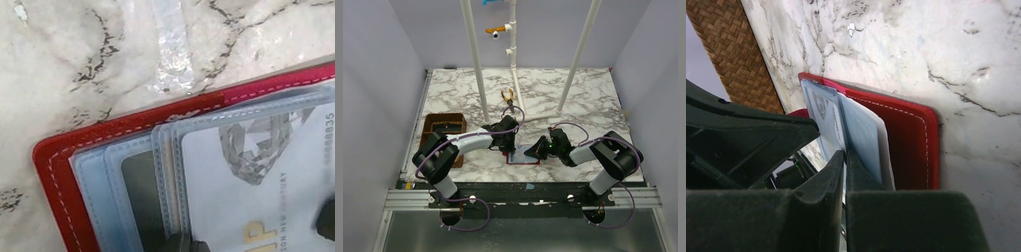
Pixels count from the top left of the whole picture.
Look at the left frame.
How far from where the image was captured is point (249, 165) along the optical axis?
14.2 centimetres

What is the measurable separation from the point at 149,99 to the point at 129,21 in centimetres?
2.2

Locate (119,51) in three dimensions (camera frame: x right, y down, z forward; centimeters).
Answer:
(-1.3, -2.0, 13.0)

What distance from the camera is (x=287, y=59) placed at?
0.145 meters

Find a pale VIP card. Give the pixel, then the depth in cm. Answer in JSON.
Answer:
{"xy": [267, 225], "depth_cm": 15.1}

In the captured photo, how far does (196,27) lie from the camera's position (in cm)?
13.3

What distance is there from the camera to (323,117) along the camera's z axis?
0.467 ft

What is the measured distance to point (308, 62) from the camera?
0.484 ft

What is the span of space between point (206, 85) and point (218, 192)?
3.3 centimetres

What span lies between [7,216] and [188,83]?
2.61 inches

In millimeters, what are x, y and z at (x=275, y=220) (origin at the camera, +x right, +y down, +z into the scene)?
(37, 32, 151)

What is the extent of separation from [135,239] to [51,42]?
62 mm

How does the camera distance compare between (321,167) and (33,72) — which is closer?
(33,72)

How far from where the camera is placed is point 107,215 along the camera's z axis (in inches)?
5.44

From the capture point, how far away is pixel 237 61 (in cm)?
14.1

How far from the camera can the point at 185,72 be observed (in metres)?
0.137
